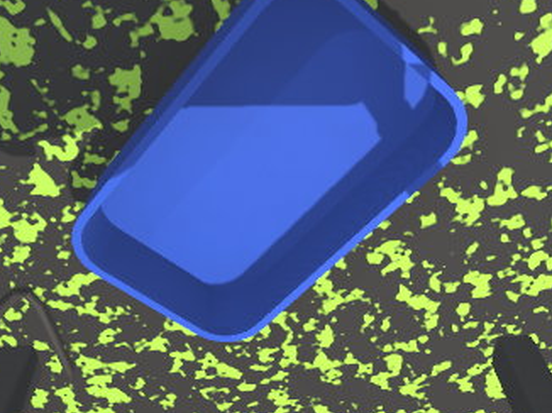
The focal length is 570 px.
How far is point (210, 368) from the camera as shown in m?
0.250

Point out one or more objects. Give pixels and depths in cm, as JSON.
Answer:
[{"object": "tray", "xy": [270, 156], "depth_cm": 19.3}]

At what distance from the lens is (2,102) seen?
0.604ft

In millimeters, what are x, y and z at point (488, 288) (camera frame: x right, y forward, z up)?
(83, 229, -32)

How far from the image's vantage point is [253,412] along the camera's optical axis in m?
0.265

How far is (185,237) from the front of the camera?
0.689 ft

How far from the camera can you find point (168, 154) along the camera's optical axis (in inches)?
7.55

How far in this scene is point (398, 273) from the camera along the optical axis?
22.4 cm

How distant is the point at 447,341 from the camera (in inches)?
9.58

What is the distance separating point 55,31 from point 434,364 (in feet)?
0.648

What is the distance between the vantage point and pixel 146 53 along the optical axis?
0.577 feet

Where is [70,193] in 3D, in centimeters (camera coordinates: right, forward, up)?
(-7.3, 20.3, 0.5)
